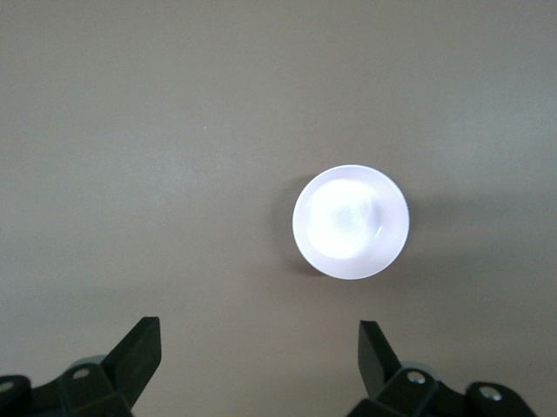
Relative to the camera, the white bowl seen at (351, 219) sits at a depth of thirty-nine centimetres.
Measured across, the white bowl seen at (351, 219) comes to twelve centimetres.
